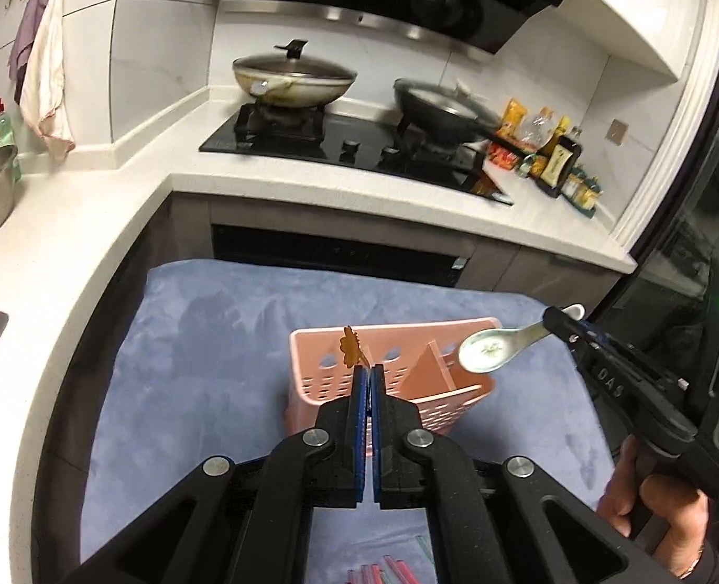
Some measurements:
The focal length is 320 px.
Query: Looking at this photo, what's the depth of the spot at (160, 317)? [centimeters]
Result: 35.9 centimeters.
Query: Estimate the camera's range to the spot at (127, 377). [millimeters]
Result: 294 millimeters.
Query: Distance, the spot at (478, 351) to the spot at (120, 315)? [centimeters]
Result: 49.8 centimeters.
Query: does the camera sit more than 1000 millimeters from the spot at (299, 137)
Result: No.
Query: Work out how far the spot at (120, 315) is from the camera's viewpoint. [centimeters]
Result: 40.3 centimeters.
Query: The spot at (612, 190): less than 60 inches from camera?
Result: Yes.
